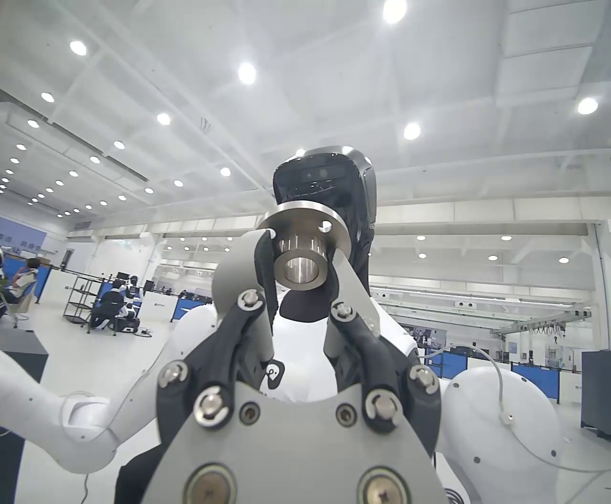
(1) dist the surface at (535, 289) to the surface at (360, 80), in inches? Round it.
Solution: About 254 inches.
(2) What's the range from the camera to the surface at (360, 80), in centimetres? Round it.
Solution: About 296 centimetres.
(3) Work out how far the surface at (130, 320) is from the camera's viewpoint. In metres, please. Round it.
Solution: About 4.59 metres.
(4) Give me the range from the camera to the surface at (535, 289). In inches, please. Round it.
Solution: About 208 inches.
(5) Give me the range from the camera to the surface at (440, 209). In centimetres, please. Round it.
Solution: About 473 centimetres.
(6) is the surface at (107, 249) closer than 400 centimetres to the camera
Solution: No.
